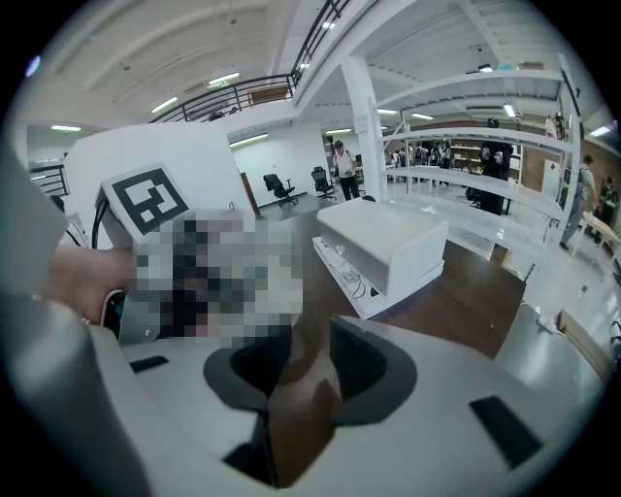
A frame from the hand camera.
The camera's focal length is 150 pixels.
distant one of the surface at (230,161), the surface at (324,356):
surface at (230,161)
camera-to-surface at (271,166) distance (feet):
14.0
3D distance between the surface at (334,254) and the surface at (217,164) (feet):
8.3
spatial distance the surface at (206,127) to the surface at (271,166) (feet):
9.1
